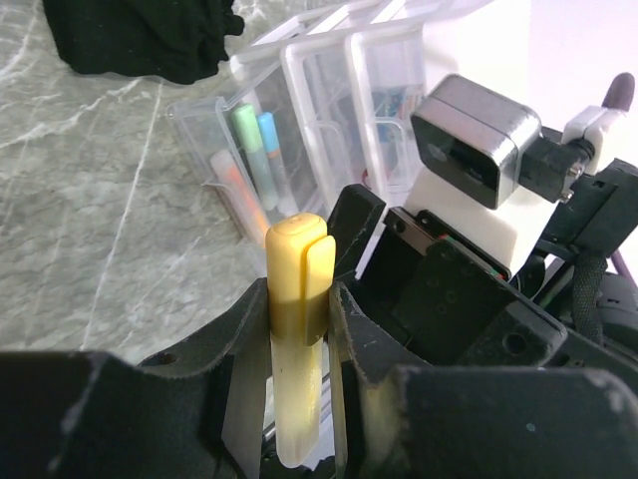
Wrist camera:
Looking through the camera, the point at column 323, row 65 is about 36.4 cm away.
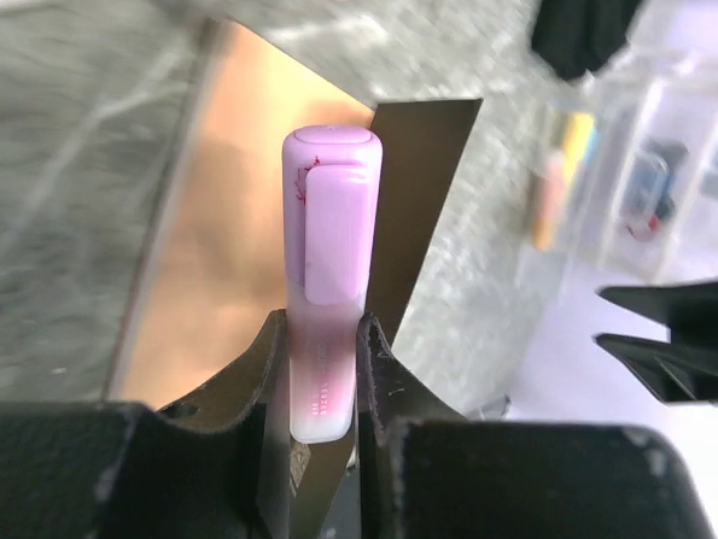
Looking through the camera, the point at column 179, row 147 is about 18.6 cm away.
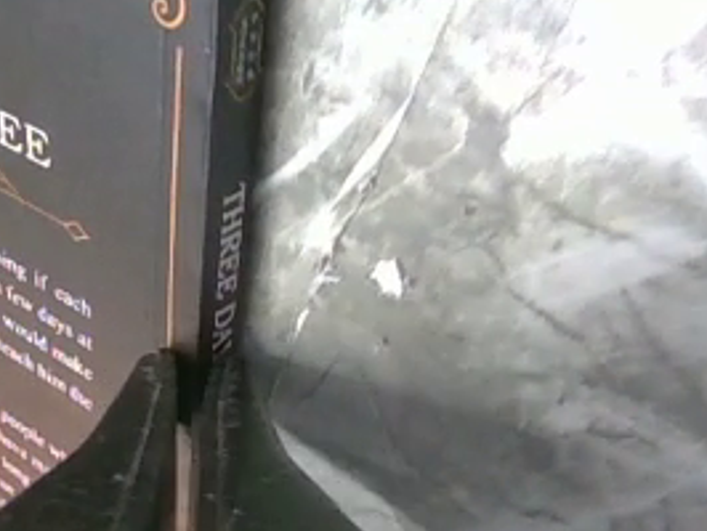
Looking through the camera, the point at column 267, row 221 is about 13.6 cm away.
